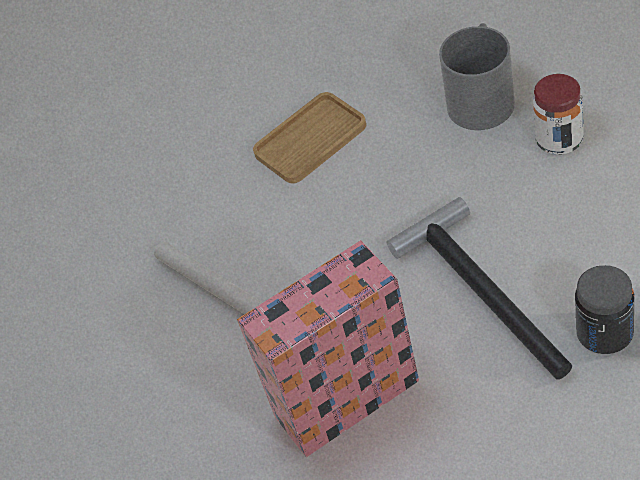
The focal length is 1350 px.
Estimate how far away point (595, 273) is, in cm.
151.2
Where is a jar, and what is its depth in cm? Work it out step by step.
Position in the image: (604, 309)
Edge pixels: (605, 265), (605, 353)
Apparent span = 353 − 265 = 88 px
True span ≈ 10.5 cm
Distance = focal length × true span ÷ apparent span = 1350 × 10.5 ÷ 88 = 161.1 cm
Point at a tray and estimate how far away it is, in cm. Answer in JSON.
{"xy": [309, 137], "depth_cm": 184.2}
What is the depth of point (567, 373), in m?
1.543
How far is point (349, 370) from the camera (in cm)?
147.6
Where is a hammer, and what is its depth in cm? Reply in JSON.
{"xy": [478, 280], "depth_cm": 161.9}
